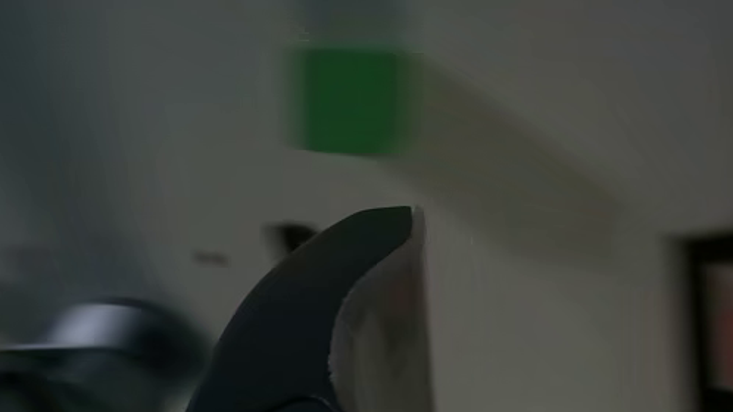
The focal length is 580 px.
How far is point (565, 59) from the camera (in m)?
0.240
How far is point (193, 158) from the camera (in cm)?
28.8
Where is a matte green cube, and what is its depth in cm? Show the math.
Position in the image: (351, 109)
Edge pixels: (351, 49), (351, 153)
Apparent size = 153 - 49 = 104 px
Real size ≈ 4.0 cm
Distance = focal length · real size / apparent size = 580 · 4.0 / 104 = 22.3 cm
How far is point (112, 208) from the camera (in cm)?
30.8
